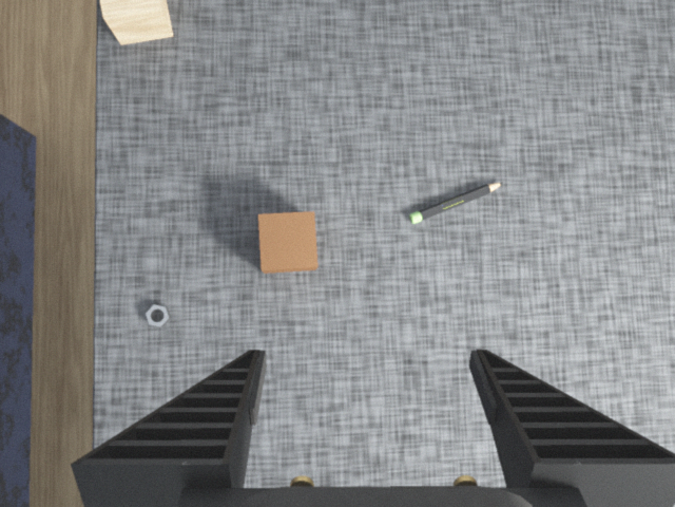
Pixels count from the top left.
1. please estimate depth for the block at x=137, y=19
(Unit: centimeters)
Estimated at 42.0 cm.
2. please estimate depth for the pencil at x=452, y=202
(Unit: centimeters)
Estimated at 45.6 cm.
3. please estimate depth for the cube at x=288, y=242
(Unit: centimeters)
Estimated at 40.6 cm.
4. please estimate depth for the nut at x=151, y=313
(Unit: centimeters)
Estimated at 42.7 cm.
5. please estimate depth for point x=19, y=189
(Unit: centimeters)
Estimated at 102.5 cm.
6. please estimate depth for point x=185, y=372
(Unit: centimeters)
Estimated at 43.2 cm.
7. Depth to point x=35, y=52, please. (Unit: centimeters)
Around 111.4 cm.
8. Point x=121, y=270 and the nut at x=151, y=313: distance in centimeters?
About 4.4 cm.
